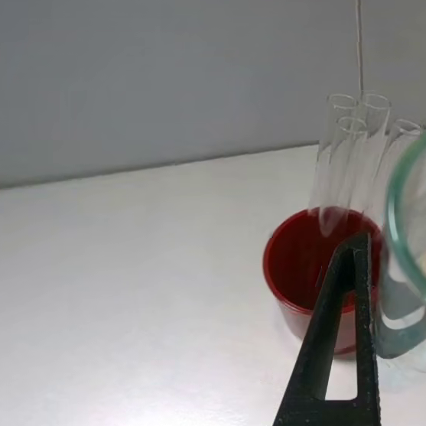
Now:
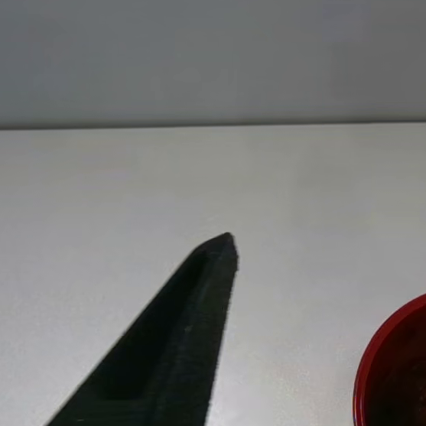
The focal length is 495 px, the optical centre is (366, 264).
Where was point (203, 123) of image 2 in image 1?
[182, 162]
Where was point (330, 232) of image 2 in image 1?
[268, 215]
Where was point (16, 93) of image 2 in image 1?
[64, 156]
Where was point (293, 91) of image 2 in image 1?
[236, 133]
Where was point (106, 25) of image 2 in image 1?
[120, 106]
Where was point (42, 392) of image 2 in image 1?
[95, 327]
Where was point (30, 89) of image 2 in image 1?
[73, 151]
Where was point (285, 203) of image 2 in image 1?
[238, 202]
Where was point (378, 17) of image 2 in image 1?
[277, 83]
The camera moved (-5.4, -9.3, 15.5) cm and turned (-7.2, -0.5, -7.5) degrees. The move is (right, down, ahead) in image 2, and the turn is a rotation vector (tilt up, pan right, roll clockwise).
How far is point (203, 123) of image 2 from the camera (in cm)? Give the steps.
Same point in image 1: (182, 162)
Lens distortion: small
Without the rotation = (182, 162) rotated by (7.2, 0.5, 7.5) degrees = (200, 72)
Parallax in y = 72 - 123 = -51 px
Pixels from centre = 72 - 264 = -192 px
Depth = (focal length × move down - pixels from centre × move ahead) / parallax = (495 × (-9.3) - (-192) × 15.5) / (-51) = (-4603.5 - (-2976)) / (-51) = -1627.5 / (-51) = 31.9 cm
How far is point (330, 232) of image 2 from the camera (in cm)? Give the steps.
Same point in image 1: (268, 215)
Lens distortion: small
Without the rotation = (268, 215) rotated by (7.2, 0.5, 7.5) degrees = (282, 139)
Parallax in y = 139 - 232 = -93 px
Pixels from centre = 139 - 264 = -125 px
Depth = (focal length × move down - pixels from centre × move ahead) / parallax = (495 × (-9.3) - (-125) × 15.5) / (-93) = (-4603.5 - (-1937.5)) / (-93) = -2666 / (-93) = 28.7 cm
